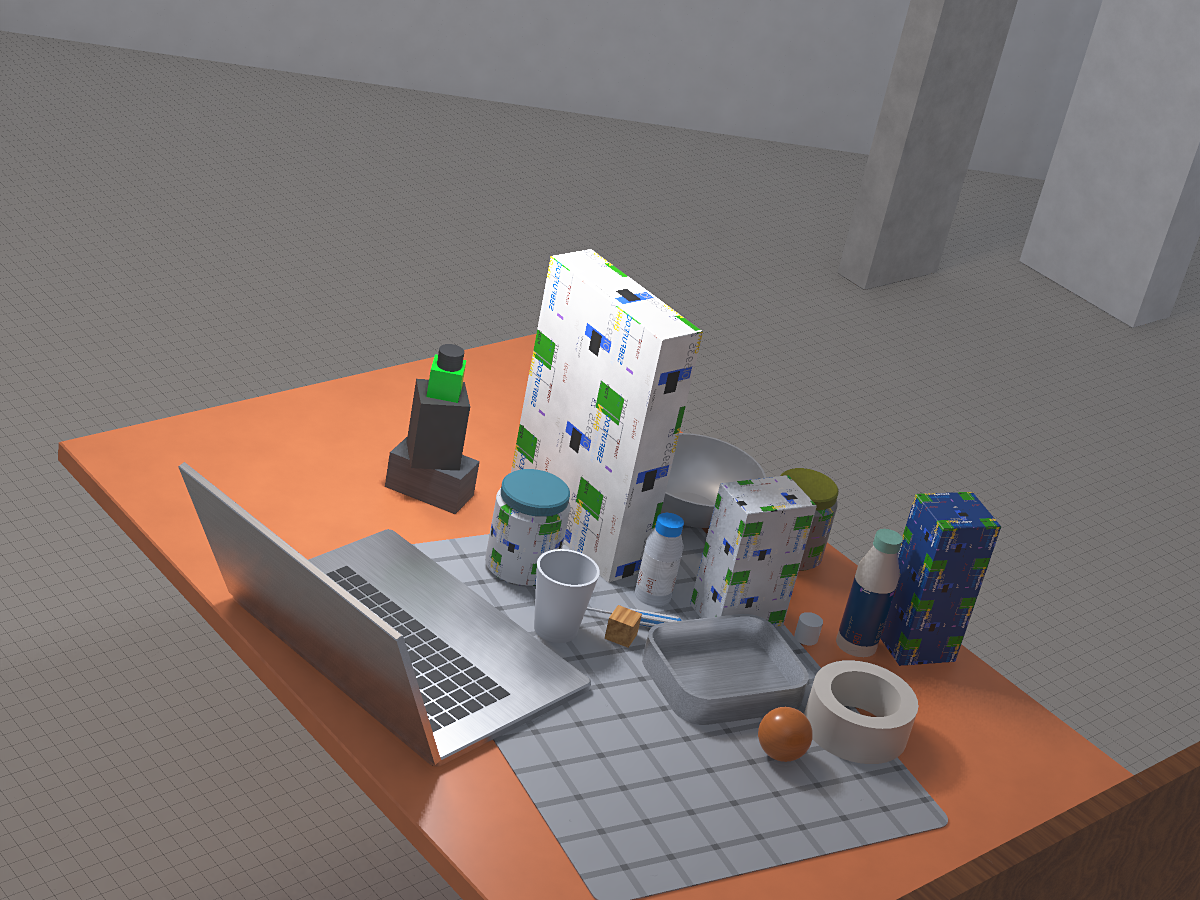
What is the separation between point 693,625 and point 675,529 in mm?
108

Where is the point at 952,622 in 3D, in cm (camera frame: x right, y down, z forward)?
(39.4, 19.3, 224.2)

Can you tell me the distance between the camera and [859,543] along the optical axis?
3.754 metres

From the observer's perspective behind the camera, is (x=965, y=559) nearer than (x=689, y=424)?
Yes

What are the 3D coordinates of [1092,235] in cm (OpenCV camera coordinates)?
(118.2, -51.5, 481.6)

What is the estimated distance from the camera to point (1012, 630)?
359.7 centimetres

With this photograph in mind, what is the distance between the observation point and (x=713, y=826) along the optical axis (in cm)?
196.5

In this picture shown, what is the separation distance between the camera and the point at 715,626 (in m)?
2.208

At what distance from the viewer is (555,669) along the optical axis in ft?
6.931

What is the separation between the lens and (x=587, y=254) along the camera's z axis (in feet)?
7.435

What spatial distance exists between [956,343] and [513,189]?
112.3 cm

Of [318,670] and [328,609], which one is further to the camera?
[318,670]

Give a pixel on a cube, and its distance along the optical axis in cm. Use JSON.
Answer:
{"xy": [623, 626], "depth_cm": 217.8}

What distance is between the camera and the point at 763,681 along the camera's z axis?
2175 mm

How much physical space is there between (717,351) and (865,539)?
0.703 meters

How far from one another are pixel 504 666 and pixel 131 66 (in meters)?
3.357

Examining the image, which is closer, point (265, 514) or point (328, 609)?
point (328, 609)

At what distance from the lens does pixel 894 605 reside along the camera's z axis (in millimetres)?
2259
